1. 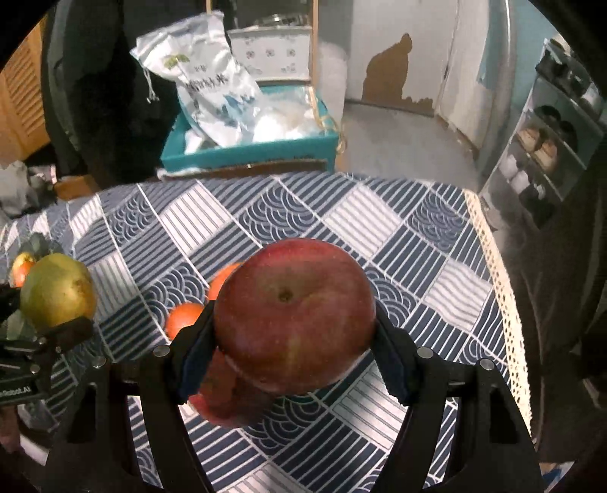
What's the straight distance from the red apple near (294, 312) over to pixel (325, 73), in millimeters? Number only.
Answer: 1012
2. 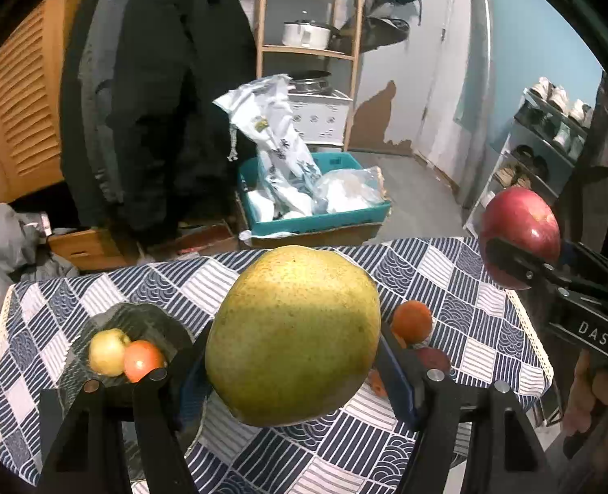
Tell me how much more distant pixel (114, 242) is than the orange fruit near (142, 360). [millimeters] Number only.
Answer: 422
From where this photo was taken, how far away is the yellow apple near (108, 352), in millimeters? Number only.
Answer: 225
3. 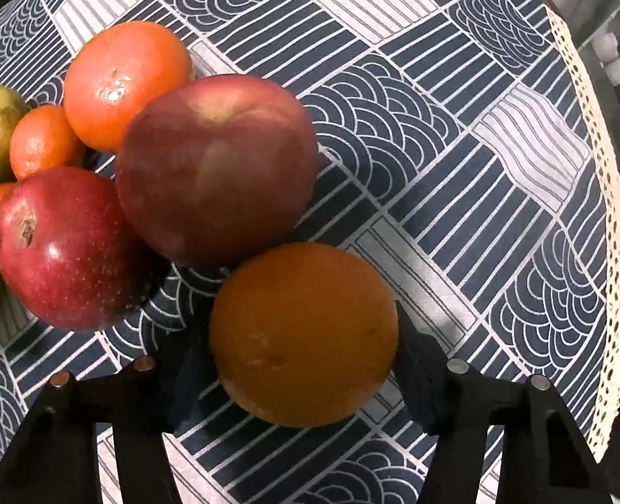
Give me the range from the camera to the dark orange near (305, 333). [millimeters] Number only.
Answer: 82
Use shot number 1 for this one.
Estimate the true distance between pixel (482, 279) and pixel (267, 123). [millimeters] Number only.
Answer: 450
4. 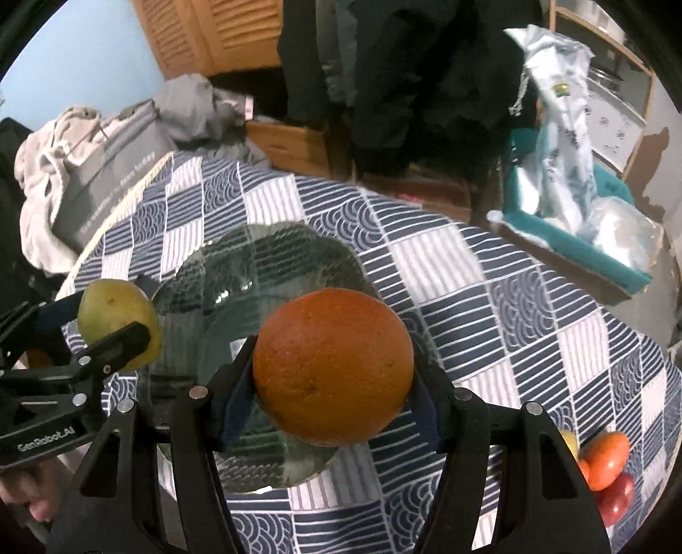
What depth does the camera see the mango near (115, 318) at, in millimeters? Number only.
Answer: 112
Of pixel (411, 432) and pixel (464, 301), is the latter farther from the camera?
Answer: Yes.
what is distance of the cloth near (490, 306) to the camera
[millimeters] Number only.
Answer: 207
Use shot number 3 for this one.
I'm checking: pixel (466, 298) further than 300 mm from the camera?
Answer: No.
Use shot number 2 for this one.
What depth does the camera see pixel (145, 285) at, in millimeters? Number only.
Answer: 343
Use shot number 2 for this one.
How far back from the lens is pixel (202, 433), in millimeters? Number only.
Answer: 211
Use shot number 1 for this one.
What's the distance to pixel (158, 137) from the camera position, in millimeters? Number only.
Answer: 509
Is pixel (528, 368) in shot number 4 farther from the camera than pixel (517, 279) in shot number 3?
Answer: Yes.
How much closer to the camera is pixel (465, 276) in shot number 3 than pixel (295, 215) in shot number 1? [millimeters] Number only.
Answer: 139
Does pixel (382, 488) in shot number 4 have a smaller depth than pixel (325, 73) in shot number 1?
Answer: Yes.
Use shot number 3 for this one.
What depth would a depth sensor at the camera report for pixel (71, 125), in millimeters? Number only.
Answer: 100
